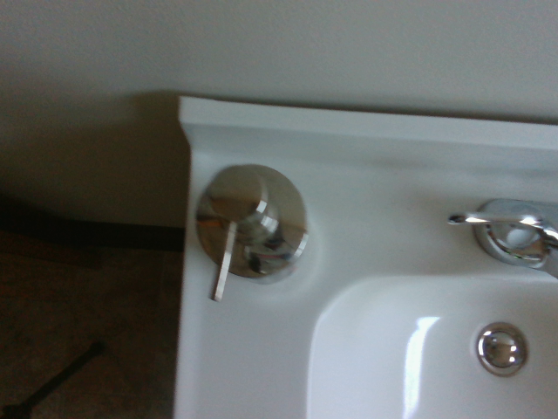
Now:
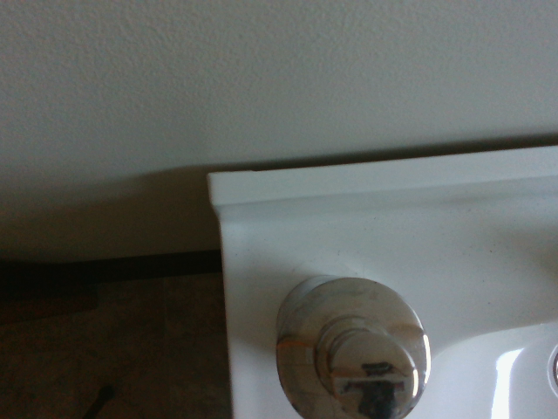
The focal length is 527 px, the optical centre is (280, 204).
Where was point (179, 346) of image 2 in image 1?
[169, 317]
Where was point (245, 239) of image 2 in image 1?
[209, 166]
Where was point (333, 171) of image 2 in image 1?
[278, 111]
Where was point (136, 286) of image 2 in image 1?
[140, 255]
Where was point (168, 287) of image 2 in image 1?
[169, 261]
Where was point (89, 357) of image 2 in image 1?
[86, 313]
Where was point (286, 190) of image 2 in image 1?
[239, 120]
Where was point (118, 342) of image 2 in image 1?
[115, 303]
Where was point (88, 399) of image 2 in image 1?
[79, 351]
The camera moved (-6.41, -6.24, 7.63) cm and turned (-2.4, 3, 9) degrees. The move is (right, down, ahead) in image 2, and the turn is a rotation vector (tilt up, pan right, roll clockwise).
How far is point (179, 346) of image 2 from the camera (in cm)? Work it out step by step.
In image 1: (169, 317)
Lens distortion: small
Corrected for the turn = (169, 317) rotated by (2.4, -3, -9) degrees = (159, 313)
Parallax in y = 313 - 346 = -33 px
Pixels from centre = 313 - 204 = 109 px
Depth = (focal length × move down - pixels from centre × move ahead) / parallax = (527 × (-6.24) - 109 × 7.63) / (-33) = (-3288.48 - 831.67) / (-33) = -4120.15 / (-33) = 124.9 cm
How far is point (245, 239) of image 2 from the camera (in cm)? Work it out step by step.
In image 1: (209, 166)
Lens distortion: small
Corrected for the turn = (209, 166) rotated by (2.4, -3, -9) degrees = (174, 157)
Parallax in y = 157 - 239 = -82 px
Pixels from centre = 157 - 204 = -47 px
Depth = (focal length × move down - pixels from centre × move ahead) / parallax = (527 × (-6.24) - (-47) × 7.63) / (-82) = (-3288.48 - (-358.61)) / (-82) = -2929.87 / (-82) = 35.7 cm
